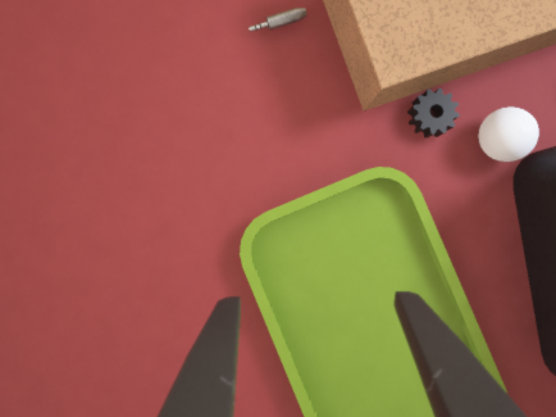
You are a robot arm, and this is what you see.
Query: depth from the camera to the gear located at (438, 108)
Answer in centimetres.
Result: 31.8 cm
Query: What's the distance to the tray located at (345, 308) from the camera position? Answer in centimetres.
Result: 31.8 cm
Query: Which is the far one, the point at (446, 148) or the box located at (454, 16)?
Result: the point at (446, 148)
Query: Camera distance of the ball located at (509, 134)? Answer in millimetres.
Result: 292 mm
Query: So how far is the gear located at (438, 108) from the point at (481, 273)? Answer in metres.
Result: 0.121 m
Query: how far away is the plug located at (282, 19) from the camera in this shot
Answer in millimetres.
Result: 319 mm
